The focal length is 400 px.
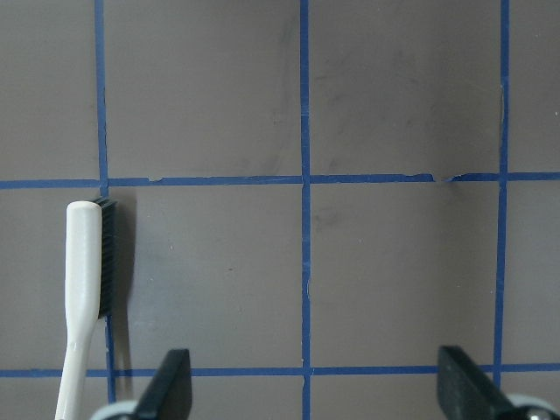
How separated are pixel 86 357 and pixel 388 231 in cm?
37.6

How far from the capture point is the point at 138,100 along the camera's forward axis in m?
0.48

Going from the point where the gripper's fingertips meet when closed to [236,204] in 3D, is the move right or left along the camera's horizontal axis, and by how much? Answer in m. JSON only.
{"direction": "left", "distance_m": 0.070}

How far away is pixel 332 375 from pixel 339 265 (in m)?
0.14

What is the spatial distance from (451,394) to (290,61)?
1.371 feet

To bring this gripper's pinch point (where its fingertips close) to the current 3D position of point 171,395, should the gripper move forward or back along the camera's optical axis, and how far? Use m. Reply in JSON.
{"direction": "back", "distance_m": 0.040}

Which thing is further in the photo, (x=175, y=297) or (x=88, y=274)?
(x=175, y=297)

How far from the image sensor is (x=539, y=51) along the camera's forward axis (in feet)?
1.55

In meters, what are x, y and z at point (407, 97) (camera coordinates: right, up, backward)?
(0.145, 0.130, -0.479)

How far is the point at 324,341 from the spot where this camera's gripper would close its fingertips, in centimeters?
36.1

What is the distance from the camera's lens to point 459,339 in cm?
50.1

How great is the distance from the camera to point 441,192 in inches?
19.19

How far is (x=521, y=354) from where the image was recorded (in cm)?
50.2

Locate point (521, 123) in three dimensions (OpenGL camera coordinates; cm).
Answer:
(28.2, 9.9, -48.1)

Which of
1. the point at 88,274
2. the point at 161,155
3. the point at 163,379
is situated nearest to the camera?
the point at 163,379

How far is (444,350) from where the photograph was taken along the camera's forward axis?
14.1 centimetres

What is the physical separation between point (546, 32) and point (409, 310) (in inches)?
14.48

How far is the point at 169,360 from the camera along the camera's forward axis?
0.14m

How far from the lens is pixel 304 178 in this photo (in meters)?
0.49

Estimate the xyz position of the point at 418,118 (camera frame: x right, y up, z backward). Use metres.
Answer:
(0.159, 0.105, -0.481)

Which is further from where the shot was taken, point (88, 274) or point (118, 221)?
point (118, 221)

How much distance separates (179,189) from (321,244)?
184 mm

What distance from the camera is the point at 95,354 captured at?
50.6 centimetres

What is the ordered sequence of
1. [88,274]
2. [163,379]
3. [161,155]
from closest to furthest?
[163,379] → [88,274] → [161,155]

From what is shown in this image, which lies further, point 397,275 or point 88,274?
point 397,275

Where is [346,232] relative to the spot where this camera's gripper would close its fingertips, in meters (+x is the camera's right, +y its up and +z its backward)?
(0.064, 0.029, -0.332)

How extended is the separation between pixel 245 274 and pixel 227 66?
0.25 meters
